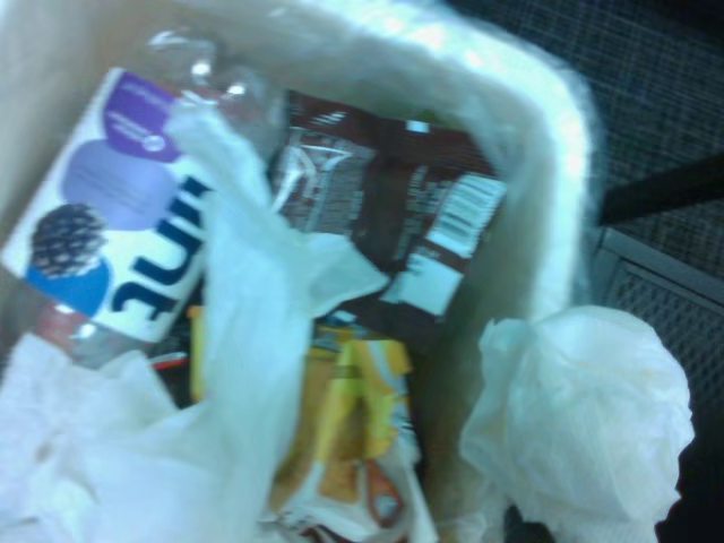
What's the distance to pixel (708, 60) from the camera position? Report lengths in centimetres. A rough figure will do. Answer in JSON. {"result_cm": 64}
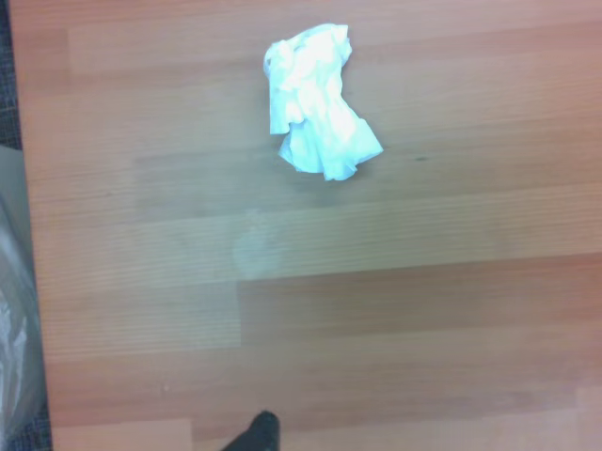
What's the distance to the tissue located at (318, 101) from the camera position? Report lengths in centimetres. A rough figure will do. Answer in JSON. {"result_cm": 34}
